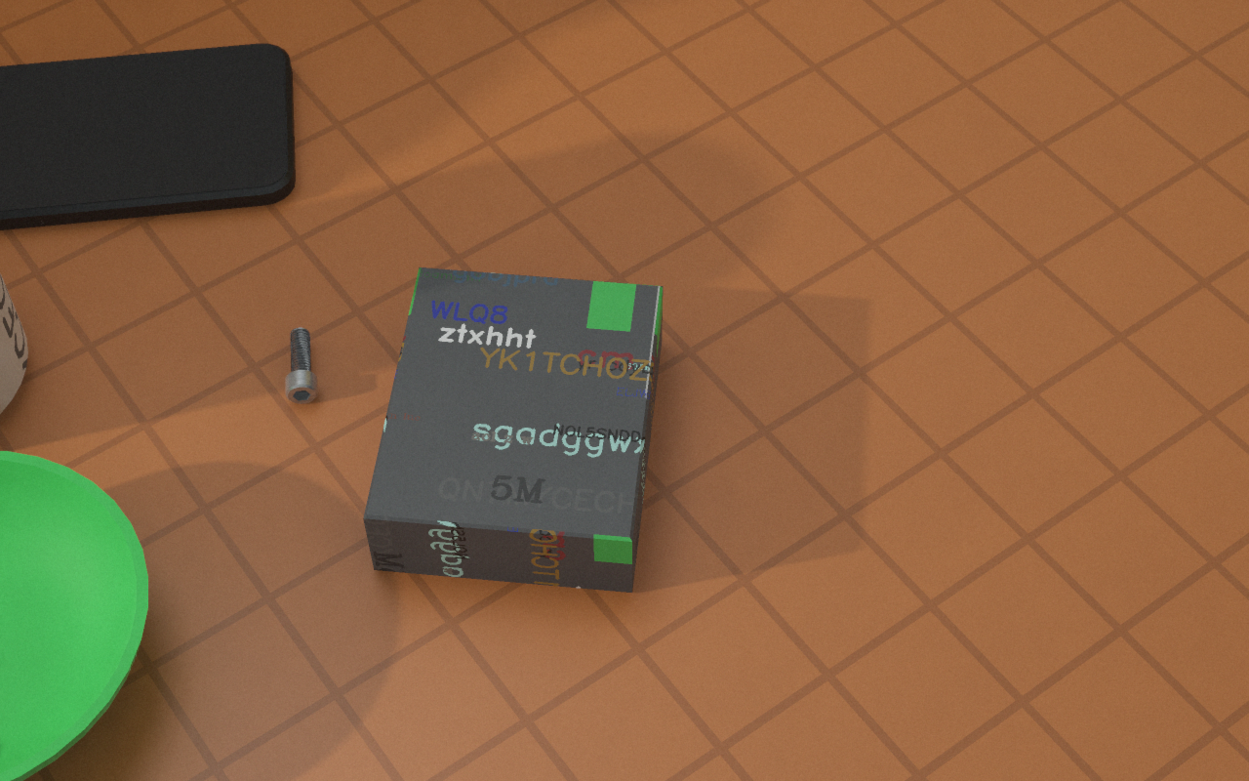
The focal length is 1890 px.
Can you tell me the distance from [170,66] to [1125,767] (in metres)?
0.375

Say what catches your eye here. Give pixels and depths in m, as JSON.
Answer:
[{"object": "box", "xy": [518, 431], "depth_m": 0.515}]

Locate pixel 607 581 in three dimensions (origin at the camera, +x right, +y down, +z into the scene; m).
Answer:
(-0.005, 0.052, 0.512)

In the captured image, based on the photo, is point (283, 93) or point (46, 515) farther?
point (283, 93)

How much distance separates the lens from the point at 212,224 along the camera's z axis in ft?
1.961

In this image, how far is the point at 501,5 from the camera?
0.658 meters

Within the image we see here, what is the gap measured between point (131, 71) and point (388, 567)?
21.4cm

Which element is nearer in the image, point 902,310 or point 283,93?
point 902,310

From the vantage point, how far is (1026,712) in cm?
49.4

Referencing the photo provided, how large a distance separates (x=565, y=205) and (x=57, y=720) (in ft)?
0.735

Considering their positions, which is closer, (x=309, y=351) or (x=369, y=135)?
(x=309, y=351)

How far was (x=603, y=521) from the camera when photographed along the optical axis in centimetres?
49.7

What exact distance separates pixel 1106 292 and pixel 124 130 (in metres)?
0.316

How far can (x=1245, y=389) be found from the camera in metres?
0.557

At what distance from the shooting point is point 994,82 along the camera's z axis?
63.5 cm

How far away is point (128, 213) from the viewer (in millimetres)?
595

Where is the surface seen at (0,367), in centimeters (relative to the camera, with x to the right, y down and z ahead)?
(-17.8, -0.7, 53.8)

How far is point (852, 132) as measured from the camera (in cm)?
62.1
